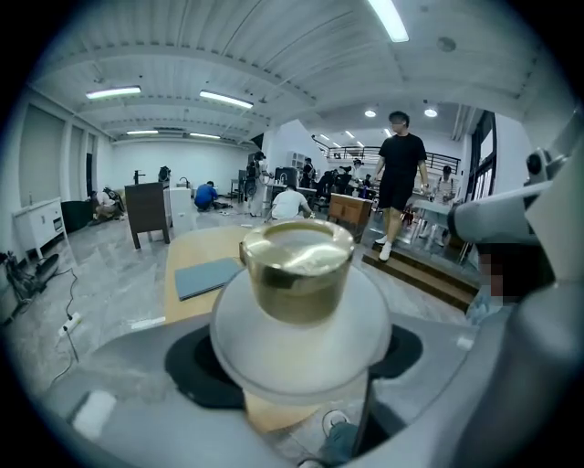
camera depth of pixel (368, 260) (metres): 1.58
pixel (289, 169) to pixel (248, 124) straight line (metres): 2.22
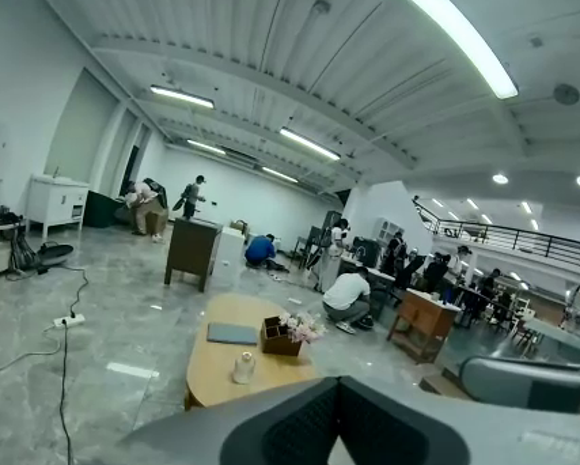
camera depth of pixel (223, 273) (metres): 3.08
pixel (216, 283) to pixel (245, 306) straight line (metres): 1.60
